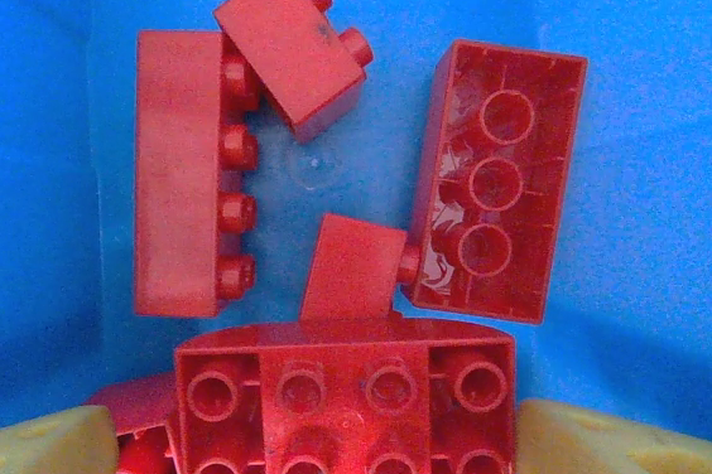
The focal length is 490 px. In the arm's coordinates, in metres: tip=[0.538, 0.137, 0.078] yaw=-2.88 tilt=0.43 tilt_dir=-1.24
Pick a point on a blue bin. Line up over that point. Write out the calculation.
Blue bin: pixel (20, 27)
Where the gripper would land: (315, 427)
Offset right in the picture ≈ -0.066 m
Offset up in the picture ≈ 0.085 m
Picture right, in the arm's axes = (cos(yaw), sin(yaw)) = (cos(-2.88), sin(-2.88)) = (-0.966, -0.259)
Picture up, in the arm's axes = (-sin(yaw), cos(yaw)) = (0.259, -0.966)
Move = offset right × picture right + offset up × picture up = -0.066 × (-0.966, -0.259) + 0.085 × (0.259, -0.966) = (0.086, -0.065) m
Goal = tip + move = (0.538, 0.137) + (0.086, -0.065) = (0.624, 0.072) m
Length of the move = √(0.086² + (-0.065)²) = 0.108 m
Already lined up (within 0.02 m)? 0.108 ≥ 0.02, so no
